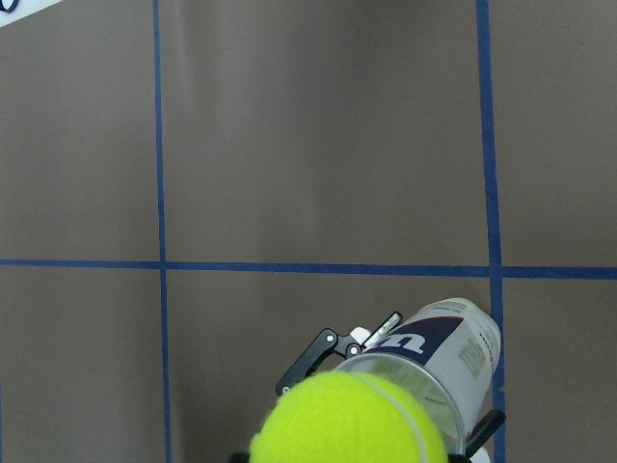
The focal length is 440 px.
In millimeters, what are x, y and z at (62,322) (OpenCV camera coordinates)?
(-377, 142, 678)

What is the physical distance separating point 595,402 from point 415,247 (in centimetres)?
18.9

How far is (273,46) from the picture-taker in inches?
19.37

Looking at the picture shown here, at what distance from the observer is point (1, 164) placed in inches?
29.52

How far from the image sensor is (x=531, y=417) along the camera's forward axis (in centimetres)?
37.7

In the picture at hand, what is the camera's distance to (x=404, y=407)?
0.135 m

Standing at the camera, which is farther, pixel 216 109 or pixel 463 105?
pixel 216 109

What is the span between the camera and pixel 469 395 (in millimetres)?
247

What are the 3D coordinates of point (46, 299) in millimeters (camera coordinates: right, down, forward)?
(-410, 109, 696)

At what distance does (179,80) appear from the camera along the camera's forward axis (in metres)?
0.558

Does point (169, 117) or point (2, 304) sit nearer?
point (169, 117)

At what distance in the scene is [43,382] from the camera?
0.702 m

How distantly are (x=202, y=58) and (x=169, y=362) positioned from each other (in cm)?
38.5

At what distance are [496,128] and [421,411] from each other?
314 mm

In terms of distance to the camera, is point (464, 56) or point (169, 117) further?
point (169, 117)

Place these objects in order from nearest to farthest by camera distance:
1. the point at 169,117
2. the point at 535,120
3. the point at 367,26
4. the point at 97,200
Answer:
the point at 535,120
the point at 367,26
the point at 169,117
the point at 97,200

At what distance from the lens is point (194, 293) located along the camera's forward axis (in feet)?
1.815

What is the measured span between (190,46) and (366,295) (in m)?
0.371

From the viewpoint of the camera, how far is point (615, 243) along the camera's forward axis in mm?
347

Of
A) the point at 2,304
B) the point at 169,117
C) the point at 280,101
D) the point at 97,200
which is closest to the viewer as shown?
the point at 280,101

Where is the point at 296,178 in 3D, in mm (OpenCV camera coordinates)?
(-13, -55, 482)

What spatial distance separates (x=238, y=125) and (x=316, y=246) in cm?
17.1

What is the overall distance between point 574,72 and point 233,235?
0.369m
